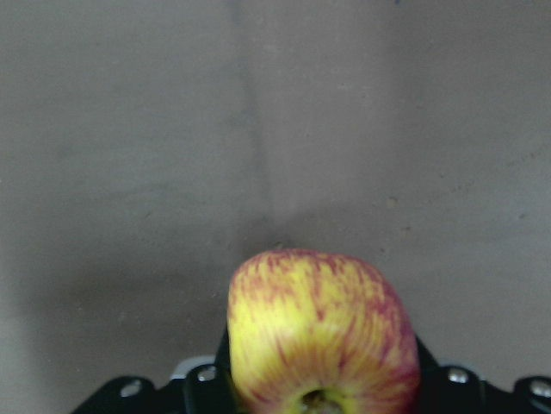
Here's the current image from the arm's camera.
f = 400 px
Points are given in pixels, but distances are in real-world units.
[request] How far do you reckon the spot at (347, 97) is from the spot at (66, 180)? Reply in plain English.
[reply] About 119 mm, straight-line.
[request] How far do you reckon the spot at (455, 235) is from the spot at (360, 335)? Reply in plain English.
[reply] About 92 mm, straight-line.
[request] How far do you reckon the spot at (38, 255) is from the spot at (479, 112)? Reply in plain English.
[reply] About 193 mm, straight-line.
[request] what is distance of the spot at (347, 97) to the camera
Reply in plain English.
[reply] Close to 162 mm.
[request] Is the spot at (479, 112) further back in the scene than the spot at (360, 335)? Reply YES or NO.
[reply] YES
